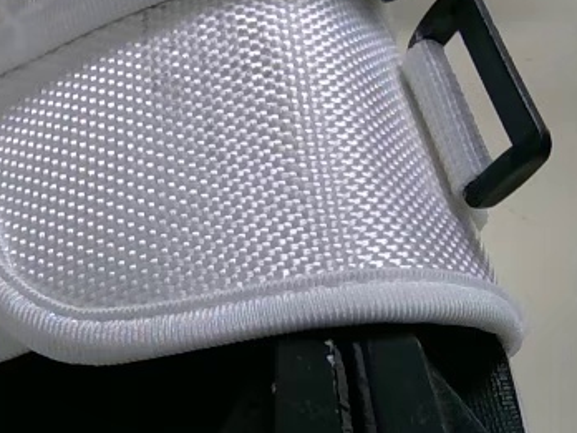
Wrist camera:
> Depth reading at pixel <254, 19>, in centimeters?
Around 10.2 centimetres.
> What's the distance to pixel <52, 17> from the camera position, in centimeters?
Around 10.4 centimetres.
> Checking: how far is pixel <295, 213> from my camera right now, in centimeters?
Around 8.7 centimetres.
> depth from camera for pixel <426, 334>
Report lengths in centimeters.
Around 8.9 centimetres.
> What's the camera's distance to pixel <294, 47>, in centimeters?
Around 10.0 centimetres.
